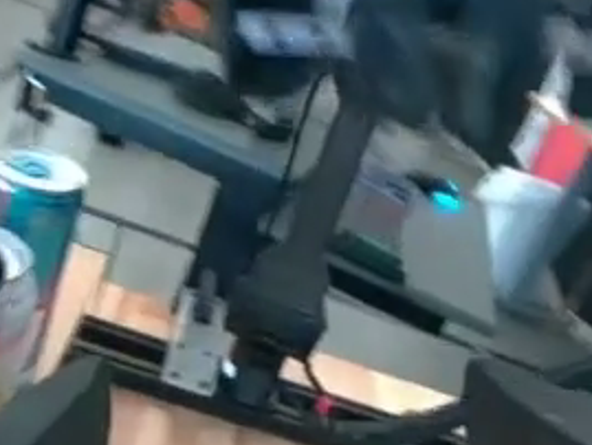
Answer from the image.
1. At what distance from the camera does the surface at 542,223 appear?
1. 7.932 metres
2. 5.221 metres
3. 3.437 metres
3.
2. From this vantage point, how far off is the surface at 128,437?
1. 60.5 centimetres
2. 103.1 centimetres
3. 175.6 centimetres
1.
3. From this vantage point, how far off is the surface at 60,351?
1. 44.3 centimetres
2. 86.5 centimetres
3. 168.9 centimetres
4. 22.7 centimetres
1.
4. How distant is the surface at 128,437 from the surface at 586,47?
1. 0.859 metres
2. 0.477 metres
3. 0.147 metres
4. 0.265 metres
2.
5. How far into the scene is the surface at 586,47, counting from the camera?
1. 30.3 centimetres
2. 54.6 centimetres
1.
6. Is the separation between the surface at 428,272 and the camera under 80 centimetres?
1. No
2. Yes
1.
